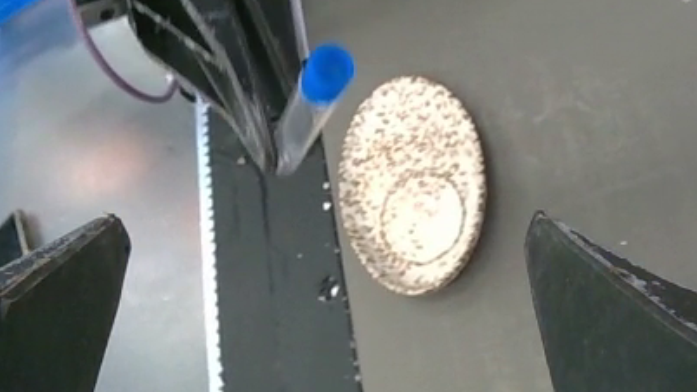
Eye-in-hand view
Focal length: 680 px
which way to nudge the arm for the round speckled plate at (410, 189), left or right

Right.

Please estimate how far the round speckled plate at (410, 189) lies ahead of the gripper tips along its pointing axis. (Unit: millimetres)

Around 209 mm.

